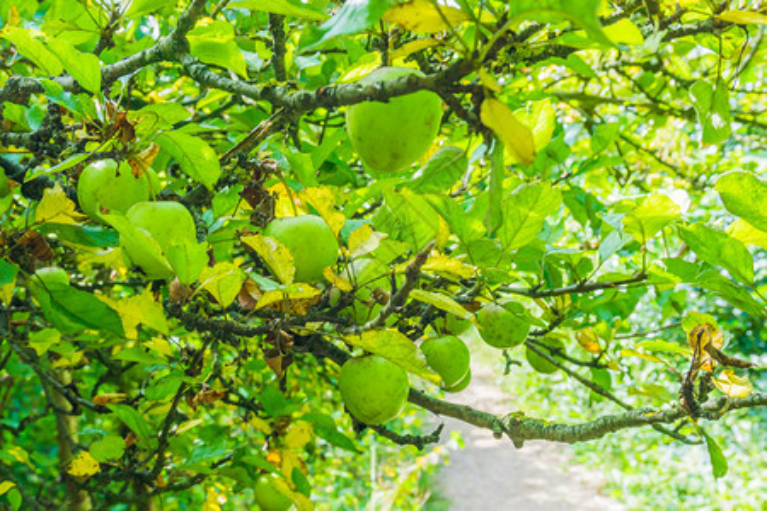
- How do the spot at pixel (363, 370) and the dark green leaf seen at (495, 189) compare, which is closer to the camera?
= dark green leaf seen at (495, 189)
- Let me know the depth of the spot at pixel (525, 206). Give it in m.
= 0.860
- How far back from the lens is the green apple seen at (394, 125) in m?
= 0.718
